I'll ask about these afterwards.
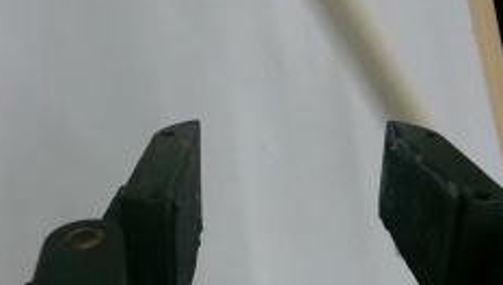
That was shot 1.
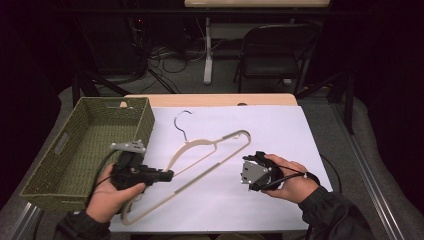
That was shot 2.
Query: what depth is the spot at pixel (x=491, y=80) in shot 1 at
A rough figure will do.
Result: about 469 millimeters
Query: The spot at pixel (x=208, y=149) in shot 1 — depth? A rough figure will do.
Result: about 230 millimeters
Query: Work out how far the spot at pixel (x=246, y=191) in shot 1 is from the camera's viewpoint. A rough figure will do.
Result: about 241 millimeters
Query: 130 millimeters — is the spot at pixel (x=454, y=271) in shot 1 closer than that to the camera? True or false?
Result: true
